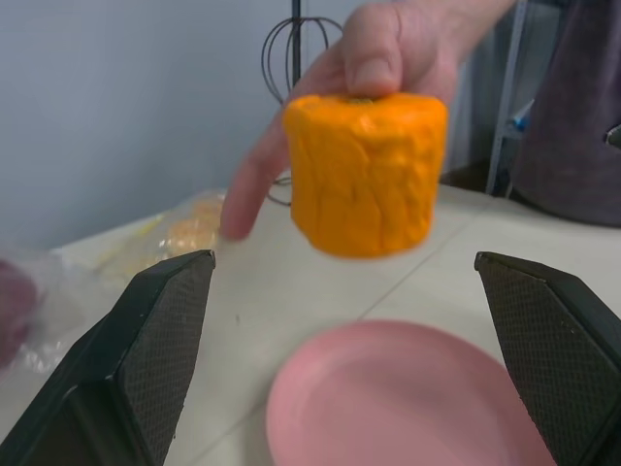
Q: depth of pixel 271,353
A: 34.5 cm
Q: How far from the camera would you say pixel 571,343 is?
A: 6.6 cm
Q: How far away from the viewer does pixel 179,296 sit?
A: 7.8 cm
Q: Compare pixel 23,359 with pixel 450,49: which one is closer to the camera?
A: Pixel 450,49
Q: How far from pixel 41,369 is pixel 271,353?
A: 17.5 cm
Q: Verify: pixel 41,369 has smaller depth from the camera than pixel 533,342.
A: No
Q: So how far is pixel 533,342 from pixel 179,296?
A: 7.3 cm
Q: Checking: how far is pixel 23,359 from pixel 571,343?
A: 34.1 cm
